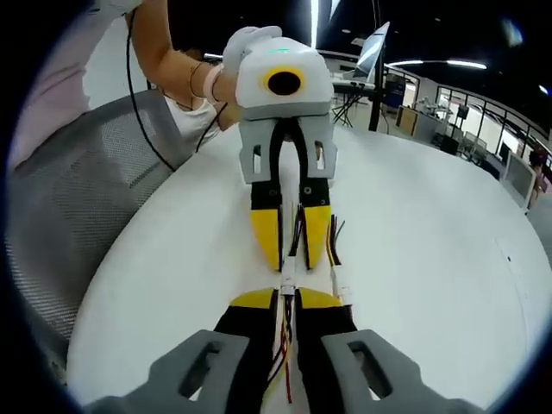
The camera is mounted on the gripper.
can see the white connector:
True.
